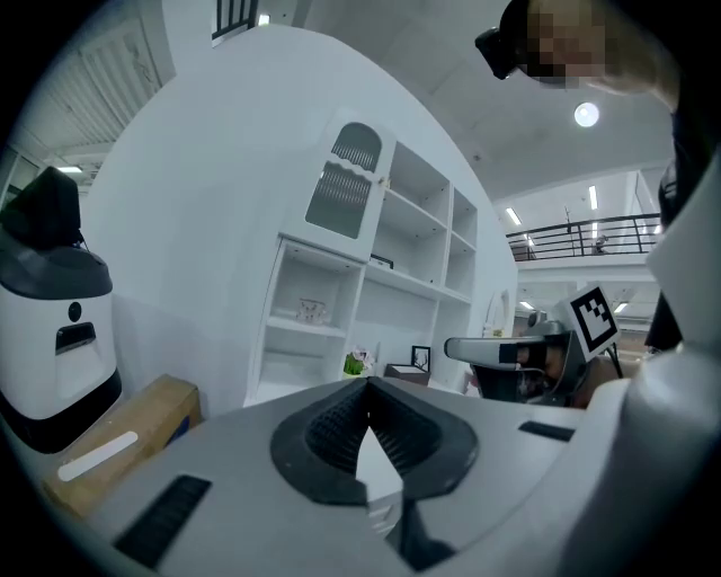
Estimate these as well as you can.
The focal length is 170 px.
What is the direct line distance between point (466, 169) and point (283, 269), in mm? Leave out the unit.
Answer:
1907
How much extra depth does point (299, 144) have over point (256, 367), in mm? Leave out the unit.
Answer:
182
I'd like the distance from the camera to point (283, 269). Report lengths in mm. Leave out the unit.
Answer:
671
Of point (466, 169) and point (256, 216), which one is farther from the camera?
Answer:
point (466, 169)
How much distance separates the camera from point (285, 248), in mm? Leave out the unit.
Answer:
490
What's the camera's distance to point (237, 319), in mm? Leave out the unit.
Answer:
528
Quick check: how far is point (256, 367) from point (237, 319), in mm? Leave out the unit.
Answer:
205
